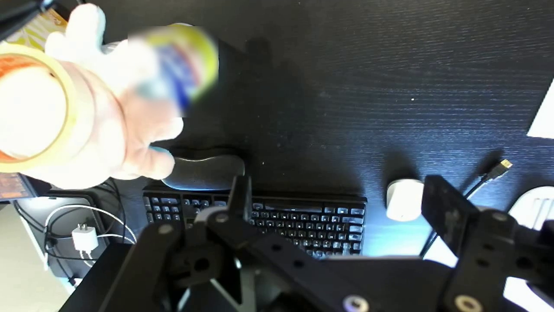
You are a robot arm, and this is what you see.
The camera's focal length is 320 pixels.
Question: What is the direct line distance between point (437, 102) and the tape roll at (82, 117), in m?
Answer: Approx. 0.475 m.

Question: Camera-wise, point (437, 102) or the tape roll at (82, 117), which is closer?
Answer: The tape roll at (82, 117).

Question: So how far away from us is point (153, 202) in this picture, in m?
Answer: Approx. 0.622 m.

Question: Say the depth of point (541, 88). Use m.
Answer: Approx. 0.469 m.

